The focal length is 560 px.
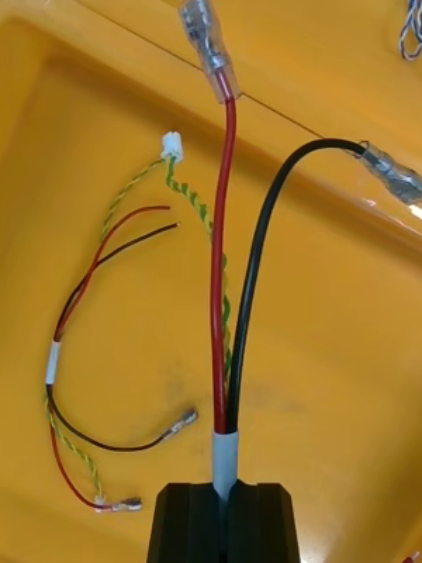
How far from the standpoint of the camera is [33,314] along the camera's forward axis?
0.295m

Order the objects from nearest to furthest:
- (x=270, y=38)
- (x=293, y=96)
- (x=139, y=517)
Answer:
(x=293, y=96)
(x=270, y=38)
(x=139, y=517)

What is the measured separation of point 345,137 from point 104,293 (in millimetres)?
148

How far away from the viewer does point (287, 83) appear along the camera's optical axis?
0.207 meters

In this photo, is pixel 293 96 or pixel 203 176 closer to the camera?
pixel 293 96

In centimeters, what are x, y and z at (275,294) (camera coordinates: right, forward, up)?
(3.4, 29.6, -0.7)

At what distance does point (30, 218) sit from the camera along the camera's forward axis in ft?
0.924

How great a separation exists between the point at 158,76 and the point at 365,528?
11.07 inches

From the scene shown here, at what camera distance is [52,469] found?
31.9cm

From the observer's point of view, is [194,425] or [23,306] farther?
[194,425]

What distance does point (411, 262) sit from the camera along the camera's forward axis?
0.294 metres

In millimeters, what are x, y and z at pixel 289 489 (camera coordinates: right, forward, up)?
(45, 328, -118)

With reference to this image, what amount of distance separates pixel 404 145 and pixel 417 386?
15.4 centimetres

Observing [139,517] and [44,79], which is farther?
[139,517]

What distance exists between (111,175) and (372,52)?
143mm

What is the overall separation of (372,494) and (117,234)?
21.0cm

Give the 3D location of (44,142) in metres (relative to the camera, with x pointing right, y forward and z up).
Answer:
(-0.083, 0.272, 0.069)

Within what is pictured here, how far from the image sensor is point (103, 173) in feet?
0.908

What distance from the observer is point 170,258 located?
0.949ft

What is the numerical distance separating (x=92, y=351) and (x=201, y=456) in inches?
3.39

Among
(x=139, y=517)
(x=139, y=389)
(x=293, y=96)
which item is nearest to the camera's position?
(x=293, y=96)

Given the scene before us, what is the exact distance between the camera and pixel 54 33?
0.199m

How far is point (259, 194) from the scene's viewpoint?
28.2cm
